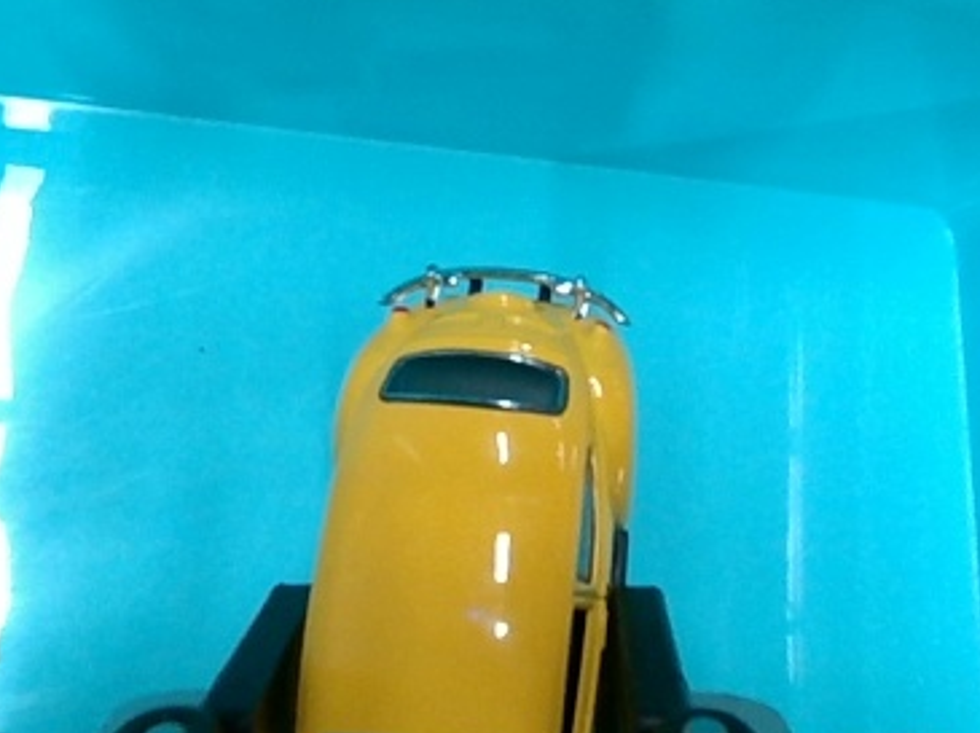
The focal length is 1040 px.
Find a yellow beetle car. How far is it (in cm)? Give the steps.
Location: (476, 527)
Endpoints: (317, 570), (609, 592)
Size in the image = sqrt((609 - 317)^2 + (592 - 570)^2) = 293 px
Physical size: about 3.9 cm
Depth = focal length * physical size / size in the image = 1040 * 3.9 / 293 = 13.8 cm
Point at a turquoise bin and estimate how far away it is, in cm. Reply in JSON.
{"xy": [87, 63], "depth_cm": 19.3}
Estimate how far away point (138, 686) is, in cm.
18.7
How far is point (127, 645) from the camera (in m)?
0.188
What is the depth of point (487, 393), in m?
0.142
